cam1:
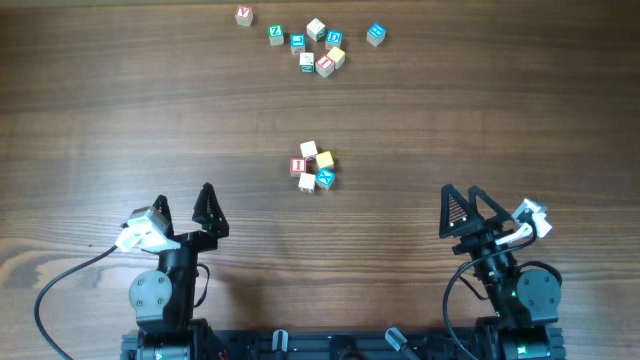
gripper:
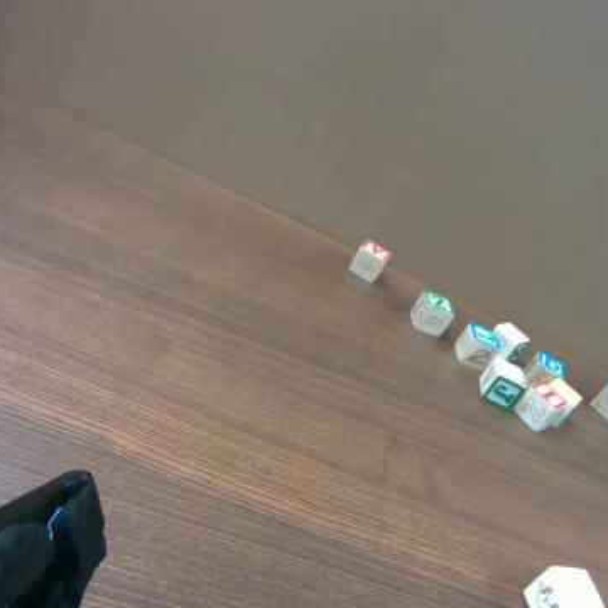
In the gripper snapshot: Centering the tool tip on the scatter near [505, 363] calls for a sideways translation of 12 cm to the right.
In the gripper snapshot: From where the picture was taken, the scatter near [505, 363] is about 50 cm away.
